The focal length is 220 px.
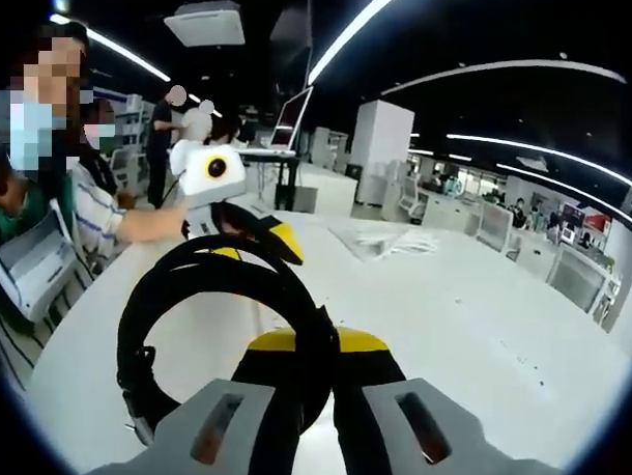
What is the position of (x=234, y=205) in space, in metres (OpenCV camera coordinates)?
(-0.098, -0.038, 0.251)

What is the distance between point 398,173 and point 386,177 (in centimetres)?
46.4

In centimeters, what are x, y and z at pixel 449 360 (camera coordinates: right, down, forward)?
(15.9, 14.8, 19.8)

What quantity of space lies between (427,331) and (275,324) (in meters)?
0.199

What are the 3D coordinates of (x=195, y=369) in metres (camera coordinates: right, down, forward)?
(-0.111, 0.121, 0.152)

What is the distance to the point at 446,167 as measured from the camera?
4.427 metres

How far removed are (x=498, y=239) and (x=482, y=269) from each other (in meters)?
1.729

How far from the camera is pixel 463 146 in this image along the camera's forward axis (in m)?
4.119

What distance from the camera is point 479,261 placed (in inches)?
21.24

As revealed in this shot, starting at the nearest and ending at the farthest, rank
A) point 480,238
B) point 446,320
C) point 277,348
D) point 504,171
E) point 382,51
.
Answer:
point 277,348 < point 446,320 < point 480,238 < point 382,51 < point 504,171

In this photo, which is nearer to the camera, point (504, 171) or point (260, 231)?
point (260, 231)

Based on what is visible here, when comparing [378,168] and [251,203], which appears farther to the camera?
[378,168]

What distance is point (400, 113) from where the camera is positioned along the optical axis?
402.3 cm

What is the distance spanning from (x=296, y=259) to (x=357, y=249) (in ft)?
0.990

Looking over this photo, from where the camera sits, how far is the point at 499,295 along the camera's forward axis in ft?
1.159

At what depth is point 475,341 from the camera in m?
0.225

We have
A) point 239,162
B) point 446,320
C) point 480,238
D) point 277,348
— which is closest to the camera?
point 277,348

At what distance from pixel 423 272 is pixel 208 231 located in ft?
1.341

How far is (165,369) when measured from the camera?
13.9cm

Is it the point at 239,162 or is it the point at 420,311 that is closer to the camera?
the point at 239,162

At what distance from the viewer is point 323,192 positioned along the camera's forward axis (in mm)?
2109

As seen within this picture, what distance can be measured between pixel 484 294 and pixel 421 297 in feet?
0.600

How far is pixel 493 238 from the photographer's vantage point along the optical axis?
168.2 cm
